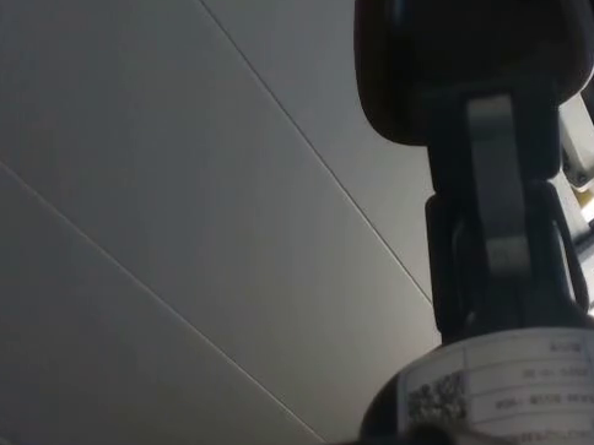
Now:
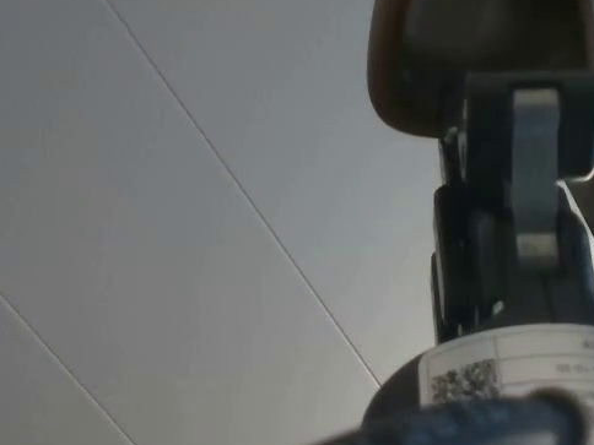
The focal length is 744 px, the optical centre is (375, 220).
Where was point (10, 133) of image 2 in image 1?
out of view
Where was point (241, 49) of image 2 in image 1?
out of view
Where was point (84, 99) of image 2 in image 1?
out of view
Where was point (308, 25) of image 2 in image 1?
out of view
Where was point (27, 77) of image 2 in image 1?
out of view
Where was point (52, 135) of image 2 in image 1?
out of view
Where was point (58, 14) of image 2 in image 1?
out of view
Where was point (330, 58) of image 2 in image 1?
out of view
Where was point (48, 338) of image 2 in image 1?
out of view
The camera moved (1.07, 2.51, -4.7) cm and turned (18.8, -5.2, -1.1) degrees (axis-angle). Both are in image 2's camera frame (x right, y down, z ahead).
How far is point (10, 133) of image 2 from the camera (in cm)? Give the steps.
Match in image 1: out of view, so can't triangulate
Depth ≈ 102.7 cm
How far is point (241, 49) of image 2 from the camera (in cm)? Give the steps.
Match in image 1: out of view, so can't triangulate
Depth ≈ 109.4 cm
